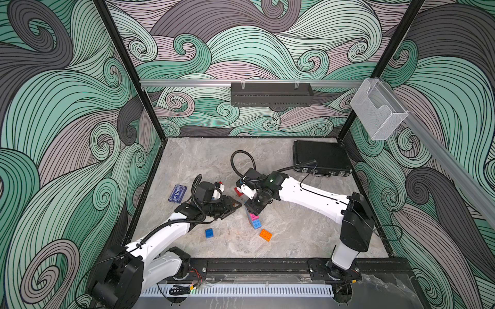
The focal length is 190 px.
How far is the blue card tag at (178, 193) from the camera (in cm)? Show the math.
Edge pixels: (174, 202), (181, 184)
Actual size ≈ 9.4 cm
Apparent size = √((181 − 174)² + (202 − 184)²) = 19 px
Depth = focal length × actual size ÷ apparent size = 190 × 9.4 ÷ 19 = 94.0 cm
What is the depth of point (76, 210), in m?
0.640
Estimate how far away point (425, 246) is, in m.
0.708
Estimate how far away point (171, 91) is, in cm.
102.7
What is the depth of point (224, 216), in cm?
75.0
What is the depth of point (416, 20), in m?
0.742
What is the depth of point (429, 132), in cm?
67.6
